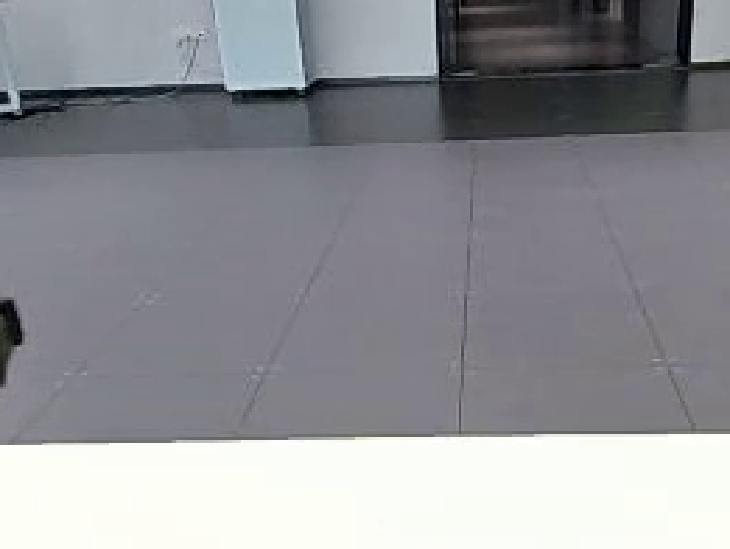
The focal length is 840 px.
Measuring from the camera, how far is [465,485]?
429 mm

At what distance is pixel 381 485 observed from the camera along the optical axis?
1.434 ft

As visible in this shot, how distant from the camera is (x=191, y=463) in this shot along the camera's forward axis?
0.473 m

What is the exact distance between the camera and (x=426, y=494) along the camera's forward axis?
0.428 m
